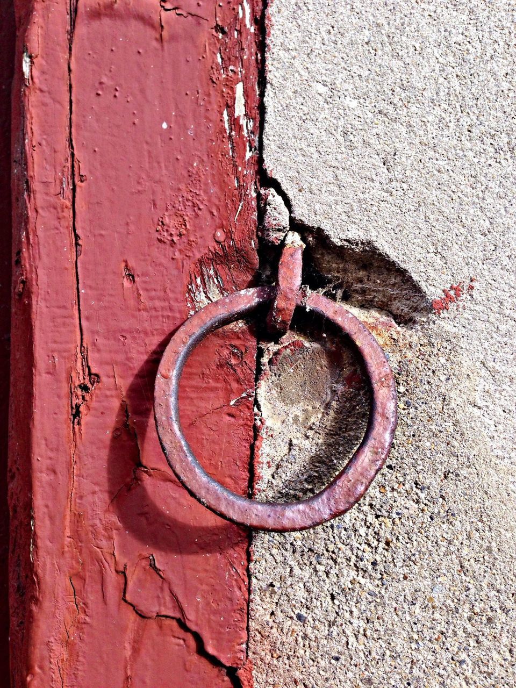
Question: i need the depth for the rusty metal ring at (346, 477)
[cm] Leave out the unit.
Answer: 29.4

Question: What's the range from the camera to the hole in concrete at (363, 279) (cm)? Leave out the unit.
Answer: 33.6

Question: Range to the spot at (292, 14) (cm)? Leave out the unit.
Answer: 33.0

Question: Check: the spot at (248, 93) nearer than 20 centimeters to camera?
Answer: No.

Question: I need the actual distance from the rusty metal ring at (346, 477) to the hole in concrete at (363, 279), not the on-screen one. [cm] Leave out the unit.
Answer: 9.1

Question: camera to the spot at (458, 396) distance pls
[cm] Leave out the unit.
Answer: 32.8

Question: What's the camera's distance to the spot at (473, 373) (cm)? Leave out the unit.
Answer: 32.9

